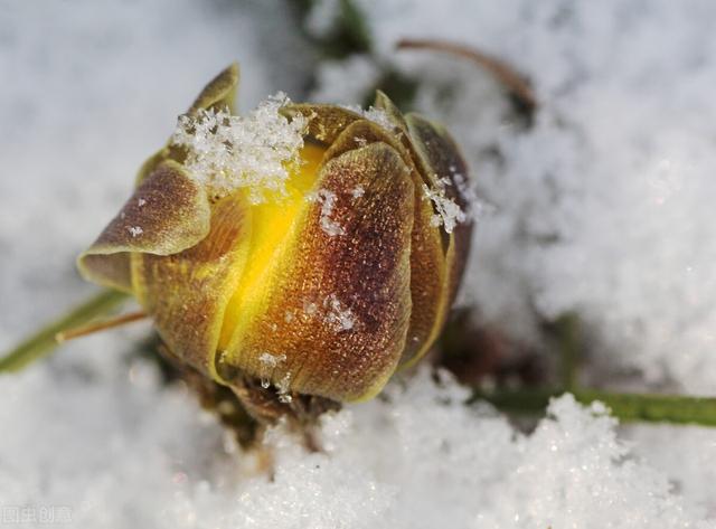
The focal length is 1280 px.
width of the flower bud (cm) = 2.2
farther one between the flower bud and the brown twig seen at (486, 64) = brown twig
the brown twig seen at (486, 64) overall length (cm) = 1.1
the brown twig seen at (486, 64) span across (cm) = 0.1
